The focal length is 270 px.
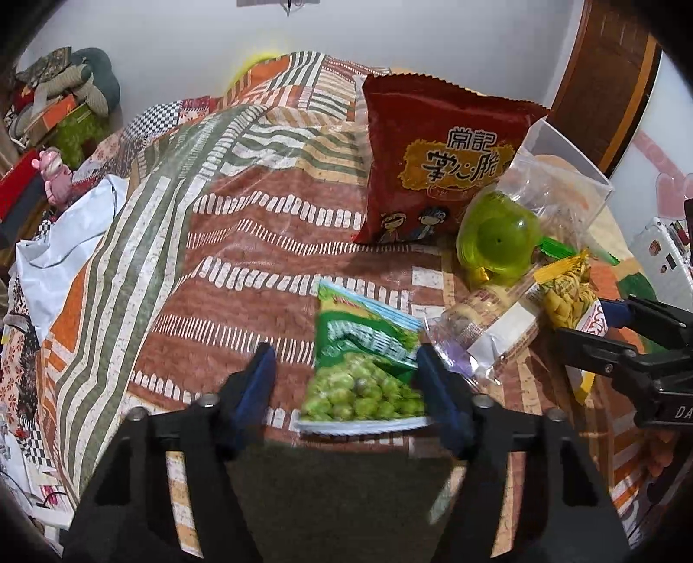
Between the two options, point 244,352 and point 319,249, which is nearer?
point 244,352

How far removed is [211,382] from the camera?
0.347 ft

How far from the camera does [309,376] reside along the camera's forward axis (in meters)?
0.11

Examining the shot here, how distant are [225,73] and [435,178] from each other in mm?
1185

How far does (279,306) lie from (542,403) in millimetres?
151

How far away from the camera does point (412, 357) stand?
0.11 meters

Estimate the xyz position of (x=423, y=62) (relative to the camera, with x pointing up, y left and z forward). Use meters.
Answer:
(1.068, -0.375, 0.937)

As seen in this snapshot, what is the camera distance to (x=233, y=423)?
67 millimetres

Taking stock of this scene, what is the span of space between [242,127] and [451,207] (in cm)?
21.5

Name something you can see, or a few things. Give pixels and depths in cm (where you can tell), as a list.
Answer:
- red chip bag (441, 160): 10.7 cm
- wrapped pack (490, 325): 11.3 cm
- white cloth (61, 243)
- green jelly cup (497, 238): 12.6 cm
- green pea snack bag (362, 367): 10.5 cm
- patchwork quilt (216, 259): 14.9 cm

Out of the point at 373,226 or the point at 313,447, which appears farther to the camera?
the point at 373,226

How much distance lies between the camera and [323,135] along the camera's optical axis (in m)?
0.24

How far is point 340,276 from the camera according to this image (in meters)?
0.15

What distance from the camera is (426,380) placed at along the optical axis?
9.9cm

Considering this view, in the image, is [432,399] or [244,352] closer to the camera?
[432,399]

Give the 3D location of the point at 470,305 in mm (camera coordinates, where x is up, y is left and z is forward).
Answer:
(-13, -62, 124)

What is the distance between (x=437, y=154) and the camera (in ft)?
0.34

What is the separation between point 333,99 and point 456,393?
506 millimetres
